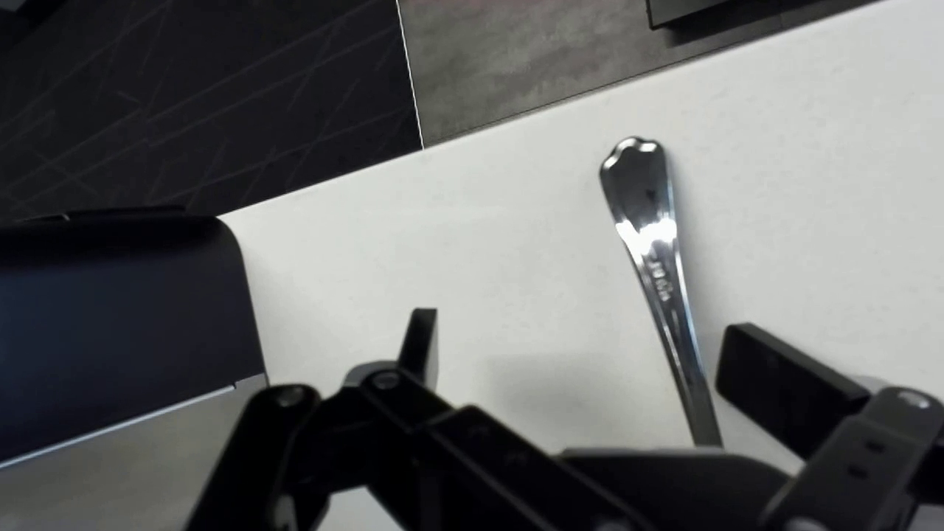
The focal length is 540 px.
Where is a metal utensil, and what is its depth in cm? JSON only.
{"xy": [667, 296], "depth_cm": 15.8}
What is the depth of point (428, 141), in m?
1.304
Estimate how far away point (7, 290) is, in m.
0.190
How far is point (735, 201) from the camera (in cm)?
15.1
